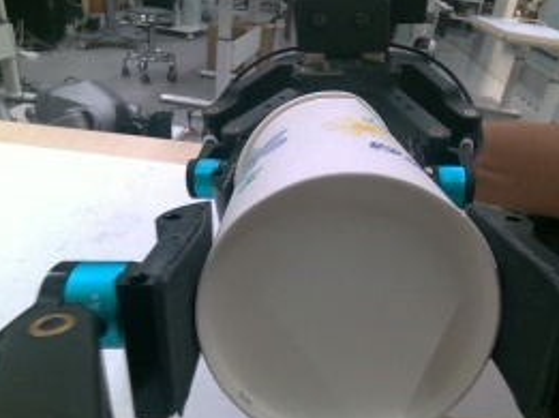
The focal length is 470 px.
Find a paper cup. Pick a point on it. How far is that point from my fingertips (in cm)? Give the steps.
Where the fingertips would meet: at (335, 264), depth ≈ 11.4 cm
Paper cup: at (348, 288), depth ≈ 8.1 cm
Ahead = object depth - fingertip depth = 8.1 - 11.4 = -3.3 cm
Right of the fingertips ≈ -0.1 cm
Down from the fingertips ≈ 0.2 cm
Distance = sqrt(ahead^2 + right^2 + down^2) = sqrt((-3.3)^2 + (-0.1)^2 + 0.2^2) = 3.3 cm
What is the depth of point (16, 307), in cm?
29.8
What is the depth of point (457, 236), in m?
0.078
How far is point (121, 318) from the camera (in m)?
0.074
